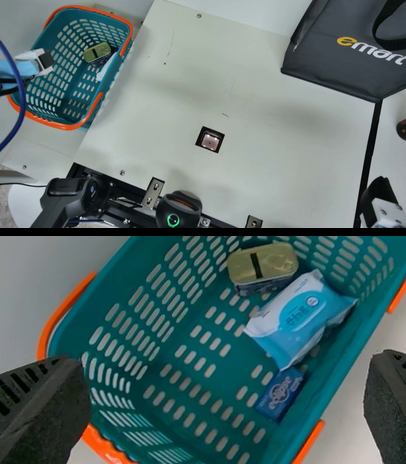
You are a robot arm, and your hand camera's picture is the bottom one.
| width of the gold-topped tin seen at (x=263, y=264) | 67 millimetres. |
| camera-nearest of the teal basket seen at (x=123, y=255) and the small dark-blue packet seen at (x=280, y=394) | The teal basket. |
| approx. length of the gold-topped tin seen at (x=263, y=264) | 102 millimetres. |
